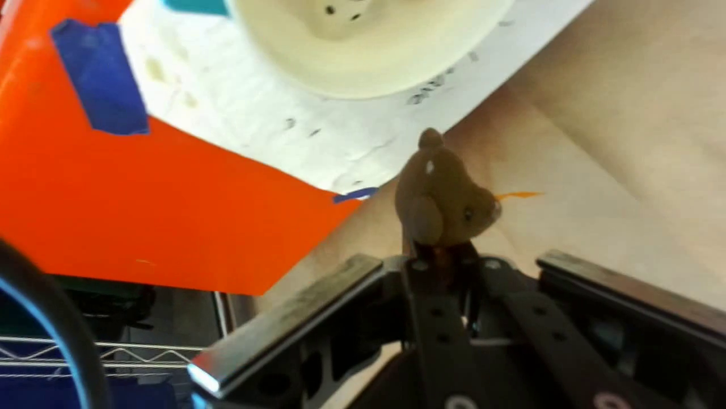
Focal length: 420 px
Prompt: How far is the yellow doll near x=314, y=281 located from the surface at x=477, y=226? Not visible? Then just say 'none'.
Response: none

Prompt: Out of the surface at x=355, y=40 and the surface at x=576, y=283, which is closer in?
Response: the surface at x=576, y=283

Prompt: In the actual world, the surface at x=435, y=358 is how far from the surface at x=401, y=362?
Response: 12 millimetres

